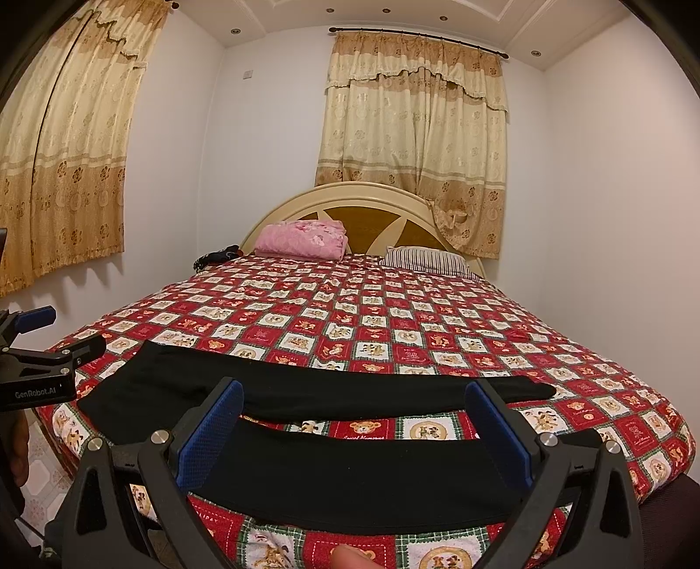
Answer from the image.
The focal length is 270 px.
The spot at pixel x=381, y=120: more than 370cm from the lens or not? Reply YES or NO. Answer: NO
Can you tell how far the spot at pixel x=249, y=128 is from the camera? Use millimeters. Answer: About 1871mm.
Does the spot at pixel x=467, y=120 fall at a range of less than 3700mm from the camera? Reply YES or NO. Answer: YES
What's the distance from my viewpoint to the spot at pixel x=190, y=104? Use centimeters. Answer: 150.6cm from the camera.
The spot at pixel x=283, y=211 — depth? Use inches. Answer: Estimated at 78.7in.
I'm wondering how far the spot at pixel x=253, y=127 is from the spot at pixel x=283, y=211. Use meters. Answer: roughly 0.876m
